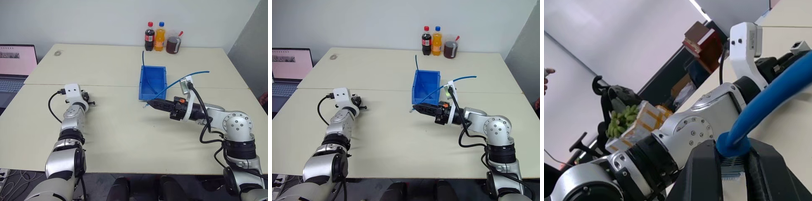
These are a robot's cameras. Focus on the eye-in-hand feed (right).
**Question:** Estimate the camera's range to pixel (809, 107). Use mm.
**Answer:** 338 millimetres

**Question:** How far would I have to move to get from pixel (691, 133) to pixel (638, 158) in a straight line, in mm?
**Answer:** 64 millimetres

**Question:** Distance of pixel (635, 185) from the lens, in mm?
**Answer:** 294 millimetres

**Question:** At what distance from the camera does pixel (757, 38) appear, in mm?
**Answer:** 347 millimetres

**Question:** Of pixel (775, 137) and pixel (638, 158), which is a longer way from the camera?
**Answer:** pixel (775, 137)

